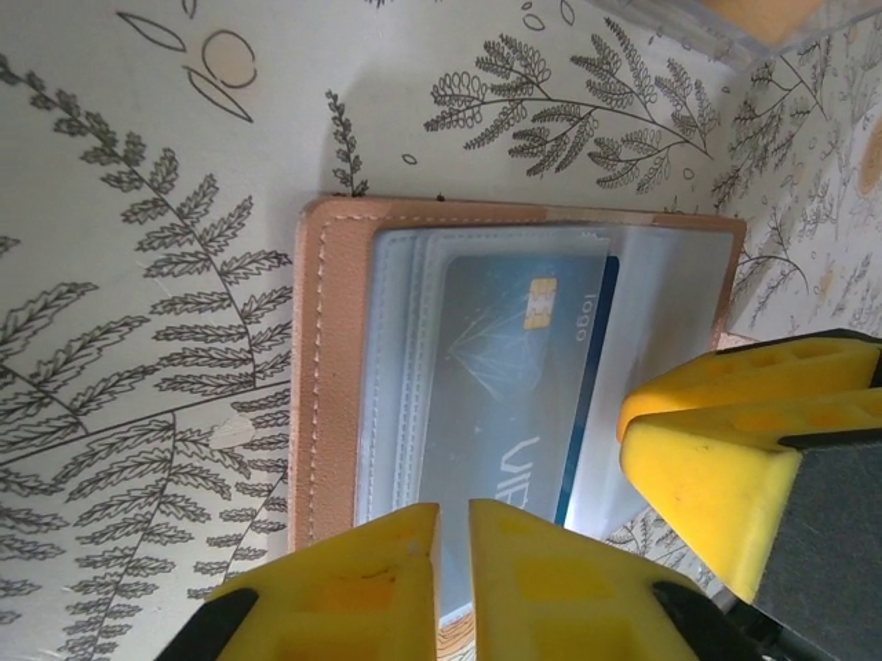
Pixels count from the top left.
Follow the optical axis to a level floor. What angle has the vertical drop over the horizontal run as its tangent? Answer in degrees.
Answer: 47
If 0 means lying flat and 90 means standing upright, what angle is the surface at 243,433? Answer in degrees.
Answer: 0
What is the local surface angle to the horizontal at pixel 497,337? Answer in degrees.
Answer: 2
